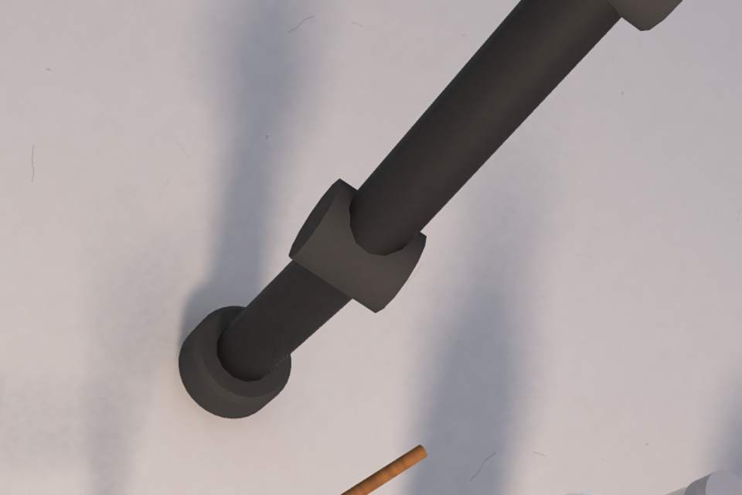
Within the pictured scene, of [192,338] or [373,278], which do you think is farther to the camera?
[192,338]

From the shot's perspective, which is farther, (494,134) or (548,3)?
(494,134)

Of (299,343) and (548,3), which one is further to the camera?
(299,343)

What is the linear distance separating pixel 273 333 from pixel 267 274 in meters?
0.15

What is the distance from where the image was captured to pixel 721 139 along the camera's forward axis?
4.201 ft

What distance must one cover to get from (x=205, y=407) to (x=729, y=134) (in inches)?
25.04

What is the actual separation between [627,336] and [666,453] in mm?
101

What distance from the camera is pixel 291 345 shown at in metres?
0.84

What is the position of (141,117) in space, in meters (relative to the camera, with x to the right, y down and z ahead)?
(-0.167, -0.094, 0.981)

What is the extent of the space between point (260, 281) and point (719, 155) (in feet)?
1.70

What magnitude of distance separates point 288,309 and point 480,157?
176mm

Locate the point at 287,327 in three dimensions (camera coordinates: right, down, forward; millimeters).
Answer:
(-51, 48, 817)

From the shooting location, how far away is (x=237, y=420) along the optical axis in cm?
91.0

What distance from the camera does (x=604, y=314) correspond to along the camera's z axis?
1111mm

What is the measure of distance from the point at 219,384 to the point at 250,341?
48 mm

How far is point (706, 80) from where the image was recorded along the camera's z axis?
130.9cm

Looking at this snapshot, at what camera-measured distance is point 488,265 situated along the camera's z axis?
1075 millimetres

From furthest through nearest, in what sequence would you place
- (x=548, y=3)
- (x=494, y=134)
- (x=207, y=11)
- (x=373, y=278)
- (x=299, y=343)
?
(x=207, y=11) > (x=299, y=343) > (x=373, y=278) > (x=494, y=134) > (x=548, y=3)

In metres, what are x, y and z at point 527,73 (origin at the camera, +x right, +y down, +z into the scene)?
(0.075, -0.083, 0.647)

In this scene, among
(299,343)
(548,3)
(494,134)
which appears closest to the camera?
(548,3)

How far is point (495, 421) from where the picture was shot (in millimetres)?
1011

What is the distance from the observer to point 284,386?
902 millimetres

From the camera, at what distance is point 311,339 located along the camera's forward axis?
96.6 cm
